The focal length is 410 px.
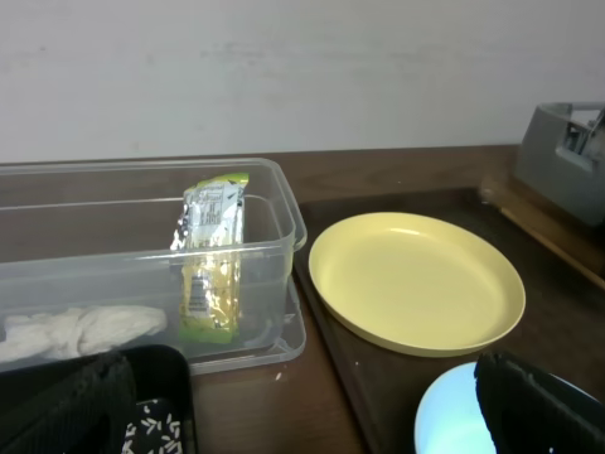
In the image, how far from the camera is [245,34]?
20.66 inches

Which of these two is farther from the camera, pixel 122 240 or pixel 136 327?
pixel 122 240

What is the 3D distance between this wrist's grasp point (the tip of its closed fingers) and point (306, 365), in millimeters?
208

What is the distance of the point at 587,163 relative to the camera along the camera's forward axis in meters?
0.479

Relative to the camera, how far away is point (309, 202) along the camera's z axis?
470mm

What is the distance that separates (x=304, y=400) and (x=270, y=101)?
42.5cm

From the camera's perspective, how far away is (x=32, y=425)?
61 millimetres

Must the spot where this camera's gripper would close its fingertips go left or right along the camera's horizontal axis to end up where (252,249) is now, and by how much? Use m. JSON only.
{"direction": "left", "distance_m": 0.029}

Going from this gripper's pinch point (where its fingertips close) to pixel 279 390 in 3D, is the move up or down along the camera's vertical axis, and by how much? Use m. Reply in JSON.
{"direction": "down", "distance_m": 0.076}

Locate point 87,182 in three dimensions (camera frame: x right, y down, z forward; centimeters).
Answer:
(-17.2, -3.6, 32.6)

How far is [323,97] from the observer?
0.588 meters

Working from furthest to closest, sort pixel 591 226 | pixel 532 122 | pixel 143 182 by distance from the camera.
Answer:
pixel 532 122 → pixel 591 226 → pixel 143 182

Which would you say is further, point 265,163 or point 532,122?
point 532,122

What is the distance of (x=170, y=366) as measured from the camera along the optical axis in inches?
9.79

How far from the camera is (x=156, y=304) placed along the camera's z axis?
0.253 meters

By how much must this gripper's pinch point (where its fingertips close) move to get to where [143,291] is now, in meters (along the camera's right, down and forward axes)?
(-0.095, 0.005, 0.151)

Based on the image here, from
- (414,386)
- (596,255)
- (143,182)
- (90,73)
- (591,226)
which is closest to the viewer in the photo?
(414,386)

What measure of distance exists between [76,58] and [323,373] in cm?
47.7

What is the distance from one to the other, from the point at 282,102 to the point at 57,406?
55.3cm

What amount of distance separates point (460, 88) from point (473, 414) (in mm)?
517

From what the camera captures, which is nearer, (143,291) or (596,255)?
(143,291)

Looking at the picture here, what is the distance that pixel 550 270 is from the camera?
401 mm

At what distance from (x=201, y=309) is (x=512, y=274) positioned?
26.9 centimetres

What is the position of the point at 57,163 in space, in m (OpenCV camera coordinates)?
(-0.338, -0.088, 0.561)

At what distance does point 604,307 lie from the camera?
0.361 metres

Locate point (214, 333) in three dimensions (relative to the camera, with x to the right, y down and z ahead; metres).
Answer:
(-0.059, 0.072, 0.277)

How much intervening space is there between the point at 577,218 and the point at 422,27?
324 mm
